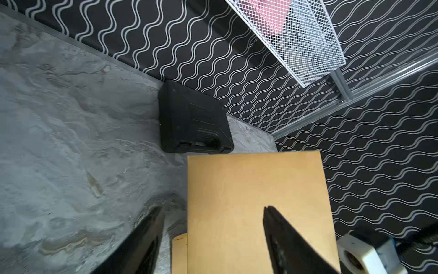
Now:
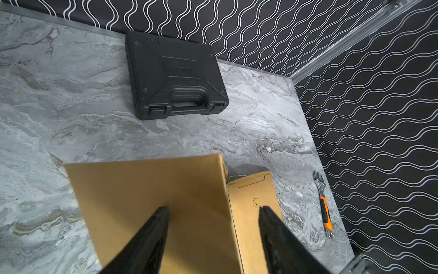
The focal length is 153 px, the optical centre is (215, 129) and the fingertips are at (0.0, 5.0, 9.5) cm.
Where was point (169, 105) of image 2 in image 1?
[193, 143]
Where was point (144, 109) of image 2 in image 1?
[175, 144]
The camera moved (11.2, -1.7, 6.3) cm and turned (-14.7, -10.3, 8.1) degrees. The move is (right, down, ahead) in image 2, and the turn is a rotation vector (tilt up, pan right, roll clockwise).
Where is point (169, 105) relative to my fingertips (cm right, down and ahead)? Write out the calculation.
Same point in image 1: (193, 143)
Lens distortion: small
Without the rotation = (193, 143) rotated by (14.7, 10.3, -8.1) degrees = (220, 105)
Shift in x = 220 - 169 = 51 px
Pixels from centre = 220 - 215 = 5 px
Depth = (focal length * move right - pixels from centre * move ahead) / shift = (153 * 11.2 - 5 * 6.3) / 51 = (1713.6 - 31.5) / 51 = 1682.1 / 51 = 33.0 cm
Right of the camera ~ -9.9 cm
Down from the camera ~ -4.9 cm
From the fingertips = (right, down, depth) - fingertips = (-9.9, -4.9, 33.0) - (0.0, 5.0, 9.5) = (-9.9, -9.9, 23.5) cm
Between the fingers? no
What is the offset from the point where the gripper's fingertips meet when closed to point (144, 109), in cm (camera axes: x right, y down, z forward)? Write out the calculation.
Same point in image 1: (175, 144)
Lens distortion: small
Without the rotation = (175, 144) rotated by (14.7, 10.3, -8.1) degrees = (203, 108)
Shift in x = 203 - 144 = 59 px
Pixels from centre = 203 - 215 = -12 px
Depth = (focal length * move right - pixels from centre * move ahead) / shift = (153 * 11.2 - (-12) * 6.3) / 59 = (1713.6 - (-75.6)) / 59 = 1789.2 / 59 = 30.3 cm
Right of the camera ~ -14.0 cm
Down from the camera ~ -3.7 cm
From the fingertips = (right, down, depth) - fingertips = (-14.0, -3.7, 30.3) - (0.0, 5.0, 9.5) = (-14.0, -8.7, 20.8) cm
Between the fingers? no
